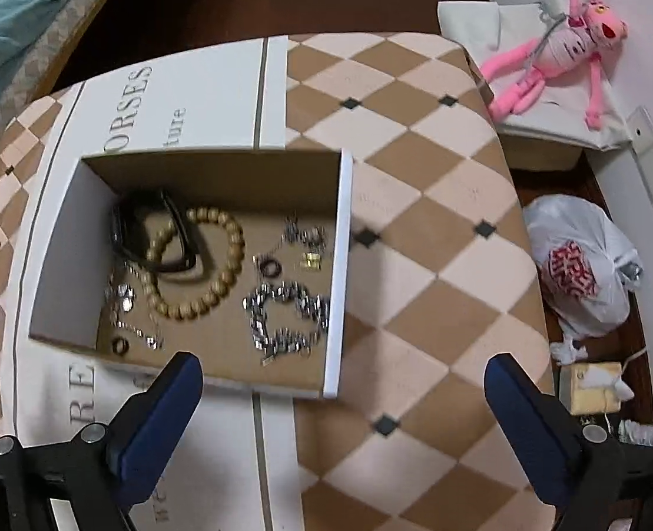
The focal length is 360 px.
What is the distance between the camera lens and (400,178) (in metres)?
0.25

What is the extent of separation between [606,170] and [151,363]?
0.87m

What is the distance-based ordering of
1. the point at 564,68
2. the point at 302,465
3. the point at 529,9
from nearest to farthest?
1. the point at 302,465
2. the point at 564,68
3. the point at 529,9

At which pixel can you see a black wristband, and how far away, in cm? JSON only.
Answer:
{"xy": [151, 233], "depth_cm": 24.4}

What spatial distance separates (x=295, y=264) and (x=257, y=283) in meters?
0.03

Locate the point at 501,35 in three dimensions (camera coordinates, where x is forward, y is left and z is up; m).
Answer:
(0.655, -0.408, 0.541)

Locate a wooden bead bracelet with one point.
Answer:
[221,268]

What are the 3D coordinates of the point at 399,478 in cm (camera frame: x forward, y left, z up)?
(19.0, -4.3, -12.9)

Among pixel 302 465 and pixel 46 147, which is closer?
pixel 302 465

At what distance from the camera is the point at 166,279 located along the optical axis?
0.23m

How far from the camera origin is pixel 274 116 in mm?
279

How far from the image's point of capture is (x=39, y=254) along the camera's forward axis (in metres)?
0.25

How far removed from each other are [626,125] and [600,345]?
463 mm

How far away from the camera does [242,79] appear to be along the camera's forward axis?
0.30m

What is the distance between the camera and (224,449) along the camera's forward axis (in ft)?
0.66

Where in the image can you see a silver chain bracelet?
(285, 317)

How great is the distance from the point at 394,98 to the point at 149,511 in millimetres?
370

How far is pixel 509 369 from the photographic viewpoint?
0.311ft

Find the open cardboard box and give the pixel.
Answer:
[346,268]

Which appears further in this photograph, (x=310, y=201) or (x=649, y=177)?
(x=649, y=177)

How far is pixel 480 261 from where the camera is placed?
230 mm
